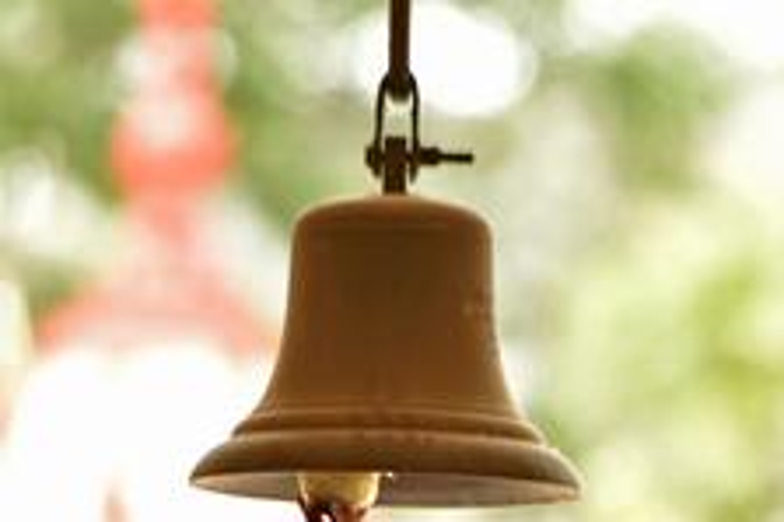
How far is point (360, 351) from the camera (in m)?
4.42
